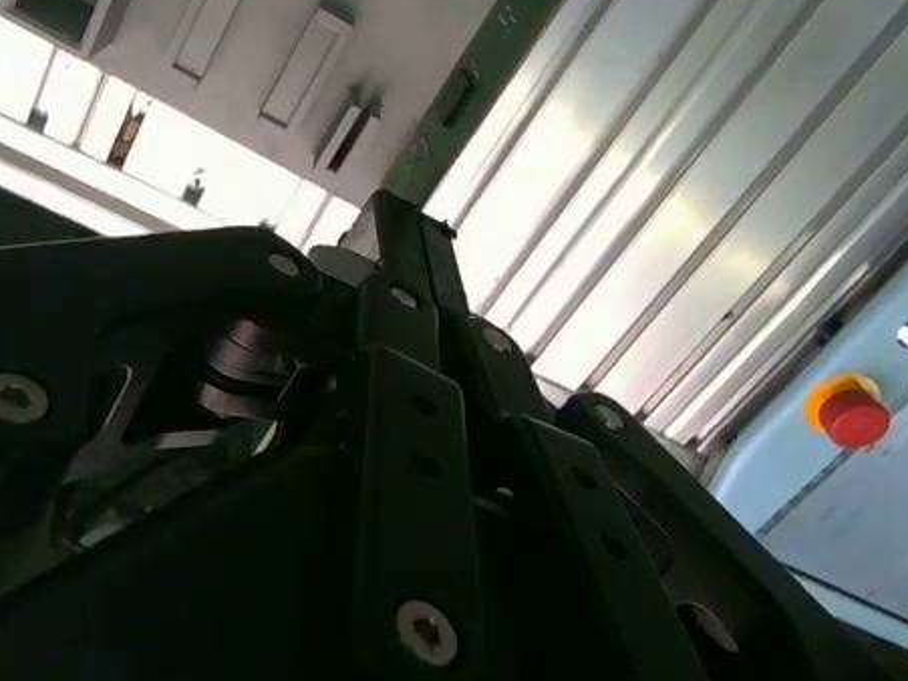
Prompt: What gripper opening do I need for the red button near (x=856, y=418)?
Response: In reality, the red button near (x=856, y=418) is 3.0 cm wide.

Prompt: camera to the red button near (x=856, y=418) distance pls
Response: The red button near (x=856, y=418) is at a depth of 38.8 cm.

